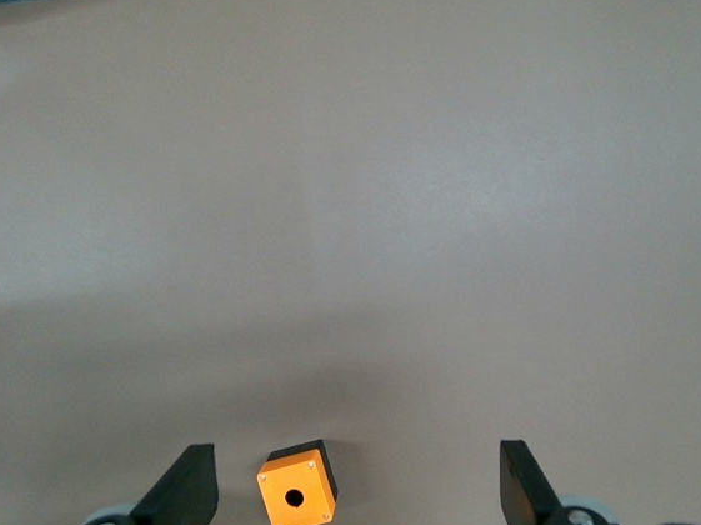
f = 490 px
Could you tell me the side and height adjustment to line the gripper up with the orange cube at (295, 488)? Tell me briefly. About 3.8 inches to the left and 9.1 inches down.
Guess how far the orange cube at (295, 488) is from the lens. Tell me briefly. 22.0 inches or so.
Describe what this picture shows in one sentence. An orange and black block with a dark hole in its face sits on a plain grey surface between two black gripper fingers.
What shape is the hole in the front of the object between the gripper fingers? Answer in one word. Round
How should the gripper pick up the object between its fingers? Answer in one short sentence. Centre the open fingers around its sides, then close them gently until it is held firmly.
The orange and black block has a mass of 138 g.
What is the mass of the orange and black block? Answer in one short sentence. Its mass is 138 g.
